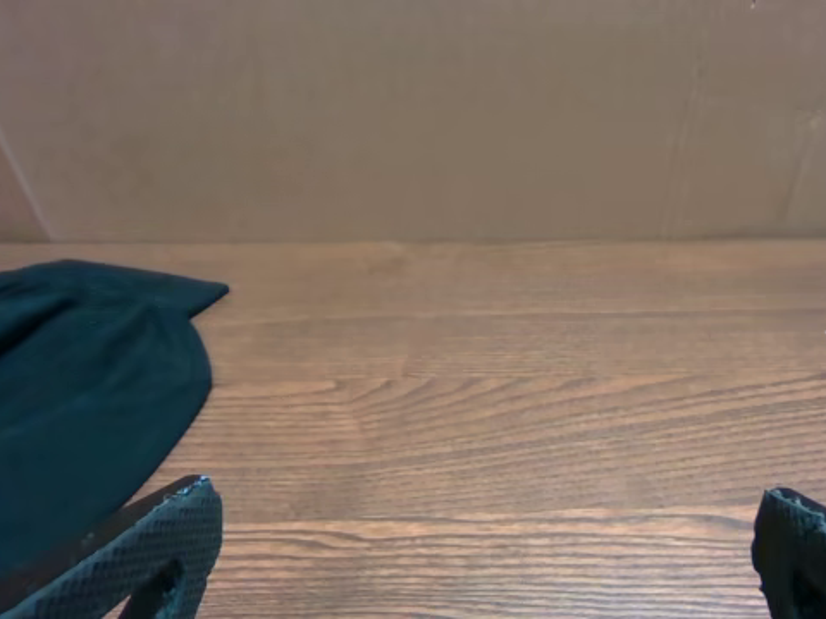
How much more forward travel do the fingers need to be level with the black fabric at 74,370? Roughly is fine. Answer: ~0.25 m
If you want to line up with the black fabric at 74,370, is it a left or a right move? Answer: left
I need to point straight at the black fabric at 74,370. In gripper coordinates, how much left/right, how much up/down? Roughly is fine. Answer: 0.28 m left, 0.13 m down
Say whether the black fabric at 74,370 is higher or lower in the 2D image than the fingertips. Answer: higher
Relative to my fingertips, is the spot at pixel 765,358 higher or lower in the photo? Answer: higher
